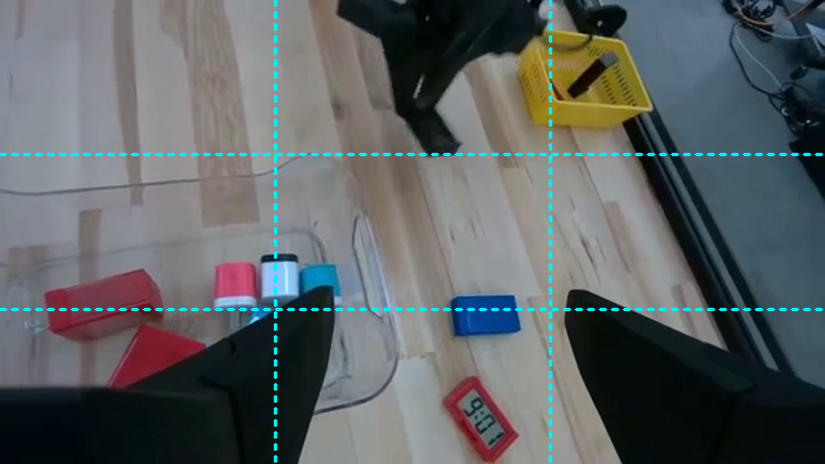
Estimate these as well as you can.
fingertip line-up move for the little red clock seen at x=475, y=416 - 44 millimetres right and 215 millimetres down
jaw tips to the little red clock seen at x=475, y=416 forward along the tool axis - 182 millimetres
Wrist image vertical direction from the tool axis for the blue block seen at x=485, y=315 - down
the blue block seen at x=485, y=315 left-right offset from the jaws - 57 millimetres right
